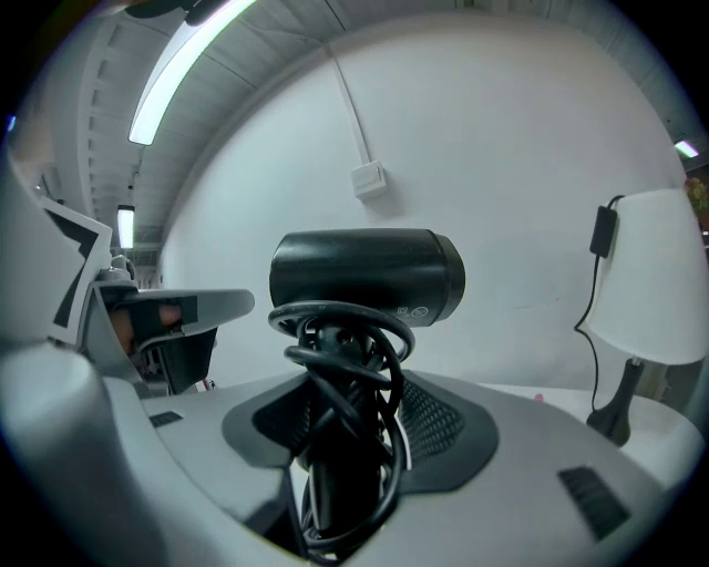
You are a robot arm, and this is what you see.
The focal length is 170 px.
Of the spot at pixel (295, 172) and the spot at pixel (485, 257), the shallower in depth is the spot at pixel (485, 257).
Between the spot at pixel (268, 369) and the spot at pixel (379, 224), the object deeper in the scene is the spot at pixel (268, 369).
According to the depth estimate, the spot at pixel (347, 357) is 3.6 inches from the camera.
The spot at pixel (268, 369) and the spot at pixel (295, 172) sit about 34.6 inches from each other.
